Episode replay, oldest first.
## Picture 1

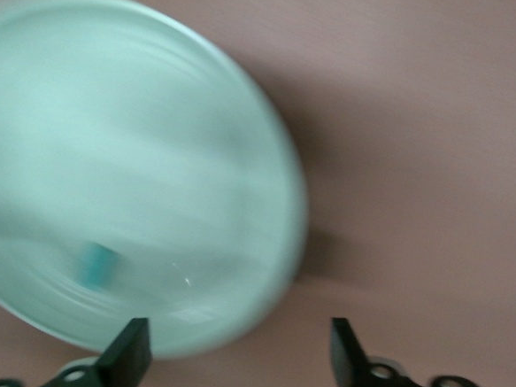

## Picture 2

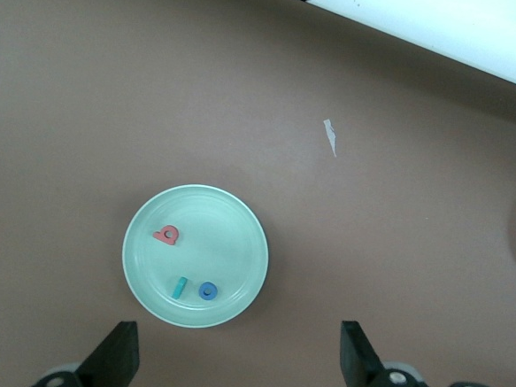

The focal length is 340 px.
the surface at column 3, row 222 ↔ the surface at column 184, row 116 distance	30.2 centimetres
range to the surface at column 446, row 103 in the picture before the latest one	17.2 centimetres
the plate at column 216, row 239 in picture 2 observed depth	48.8 centimetres
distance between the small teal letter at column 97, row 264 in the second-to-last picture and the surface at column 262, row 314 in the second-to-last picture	11.0 centimetres
